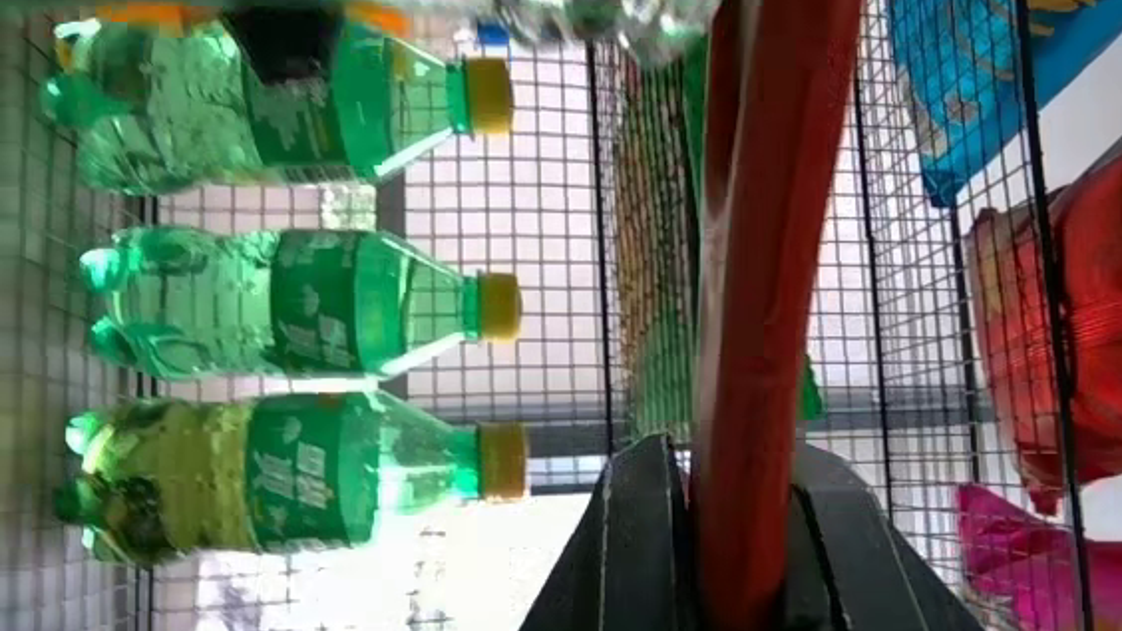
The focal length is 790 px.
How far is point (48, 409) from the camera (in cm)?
27.4
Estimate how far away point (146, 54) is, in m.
0.270
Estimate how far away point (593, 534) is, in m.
0.073
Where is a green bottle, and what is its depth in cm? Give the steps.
Location: (170, 110)
Edge pixels: (44, 107), (510, 107)
Apparent size = 510 - 44 = 466 px
Real size ≈ 16.1 cm
Depth = focal length * real size / apparent size = 790 * 16.1 / 466 = 27.3 cm
